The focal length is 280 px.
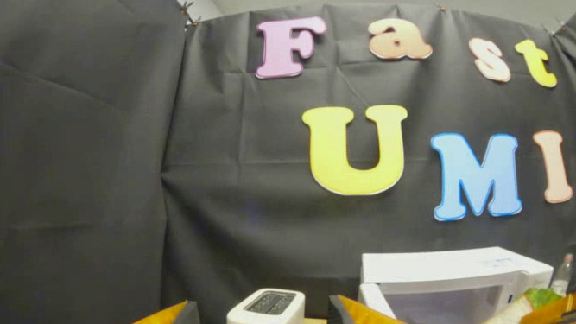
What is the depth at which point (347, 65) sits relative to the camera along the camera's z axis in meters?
0.980

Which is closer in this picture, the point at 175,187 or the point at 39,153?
the point at 39,153

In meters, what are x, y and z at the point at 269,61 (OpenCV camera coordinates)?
(-0.065, -0.461, 1.049)

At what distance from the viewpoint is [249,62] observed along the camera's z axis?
1058 millimetres

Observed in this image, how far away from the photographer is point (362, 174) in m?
0.850

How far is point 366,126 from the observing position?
0.896 meters

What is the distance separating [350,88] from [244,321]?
0.875m

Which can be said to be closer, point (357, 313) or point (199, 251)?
point (357, 313)

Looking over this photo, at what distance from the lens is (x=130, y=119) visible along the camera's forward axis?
0.791m

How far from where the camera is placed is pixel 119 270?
2.104ft

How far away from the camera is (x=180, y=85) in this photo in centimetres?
104.3

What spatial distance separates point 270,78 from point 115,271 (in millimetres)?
932

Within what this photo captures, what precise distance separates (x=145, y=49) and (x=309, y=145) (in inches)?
29.07

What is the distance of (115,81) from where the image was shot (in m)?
0.732

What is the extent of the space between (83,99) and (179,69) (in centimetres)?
52.3

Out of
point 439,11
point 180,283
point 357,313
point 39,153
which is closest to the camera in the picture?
point 357,313

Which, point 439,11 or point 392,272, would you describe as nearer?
point 392,272

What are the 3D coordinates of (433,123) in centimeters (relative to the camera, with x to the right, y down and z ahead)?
(50.5, -15.8, 85.9)

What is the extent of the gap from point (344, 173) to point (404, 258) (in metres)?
0.355

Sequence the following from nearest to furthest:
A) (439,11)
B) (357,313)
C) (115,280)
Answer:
(357,313)
(115,280)
(439,11)

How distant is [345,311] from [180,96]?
1.086 metres

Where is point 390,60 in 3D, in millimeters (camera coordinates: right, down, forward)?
(402, -448, 952)

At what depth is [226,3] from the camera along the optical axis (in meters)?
2.396
